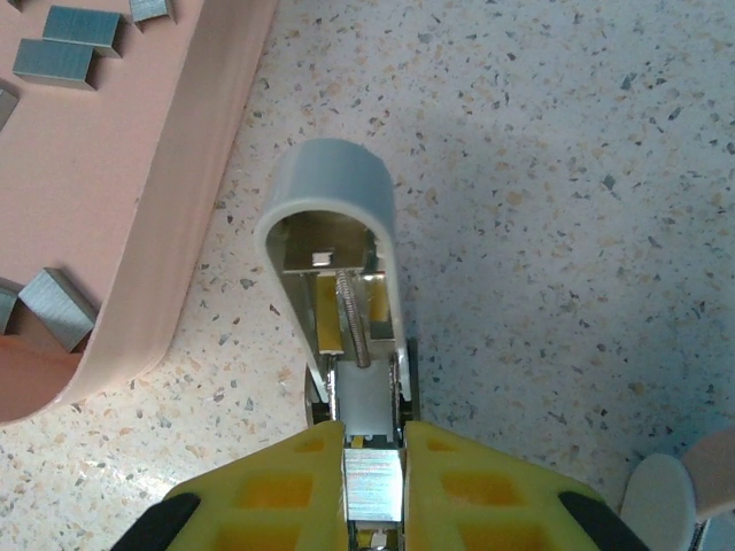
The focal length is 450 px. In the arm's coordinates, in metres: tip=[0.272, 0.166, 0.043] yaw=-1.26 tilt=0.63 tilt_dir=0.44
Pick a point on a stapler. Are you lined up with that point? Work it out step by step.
Stapler: pixel (327, 184)
Going straight down, the gripper lands at: (380, 437)
Offset right in the picture ≈ -0.002 m
Offset up in the picture ≈ 0.043 m
Picture right, in the arm's axes = (cos(yaw), sin(yaw)) = (cos(-1.26), sin(-1.26)) = (0.306, -0.952)
Picture up, in the arm's axes = (-sin(yaw), cos(yaw)) = (0.952, 0.306)
Move = offset right × picture right + offset up × picture up = -0.002 × (0.306, -0.952) + 0.043 × (0.952, 0.306) = (0.040, 0.015) m
Goal = tip + move = (0.272, 0.166) + (0.040, 0.015) = (0.312, 0.181) m
Distance to move = √(0.040² + 0.015²) = 0.043 m
Lined up (within 0.02 m)? 0.043 ≥ 0.02, so no
